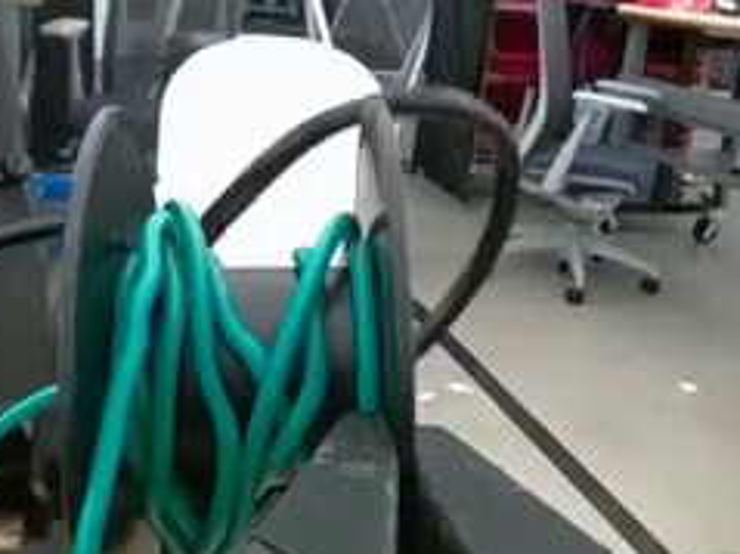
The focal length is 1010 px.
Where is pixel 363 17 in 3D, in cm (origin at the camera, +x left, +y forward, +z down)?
(4.1, 488.7, -126.3)

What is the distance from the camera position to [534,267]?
12.583 ft

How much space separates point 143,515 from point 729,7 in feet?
13.161

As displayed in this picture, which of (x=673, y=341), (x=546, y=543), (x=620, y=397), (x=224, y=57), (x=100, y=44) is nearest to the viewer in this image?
(x=546, y=543)

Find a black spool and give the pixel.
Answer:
(100, 323)

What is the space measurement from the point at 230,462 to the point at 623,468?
2.396m

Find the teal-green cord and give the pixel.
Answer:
[193, 397]

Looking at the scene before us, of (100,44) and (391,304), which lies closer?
(391,304)

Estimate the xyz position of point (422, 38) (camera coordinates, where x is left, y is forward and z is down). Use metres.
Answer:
(-0.246, 4.933, -1.165)

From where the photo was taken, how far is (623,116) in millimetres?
3665

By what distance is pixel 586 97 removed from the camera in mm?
3434

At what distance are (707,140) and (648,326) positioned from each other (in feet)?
3.024

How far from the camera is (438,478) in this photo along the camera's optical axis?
9.0 centimetres

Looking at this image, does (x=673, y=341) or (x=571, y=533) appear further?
(x=673, y=341)

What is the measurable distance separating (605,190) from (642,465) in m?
1.385

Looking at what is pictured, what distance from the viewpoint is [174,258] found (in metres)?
0.124

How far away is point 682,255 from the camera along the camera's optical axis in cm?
419.3

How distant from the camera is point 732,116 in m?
3.405

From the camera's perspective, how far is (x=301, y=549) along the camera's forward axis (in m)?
0.073
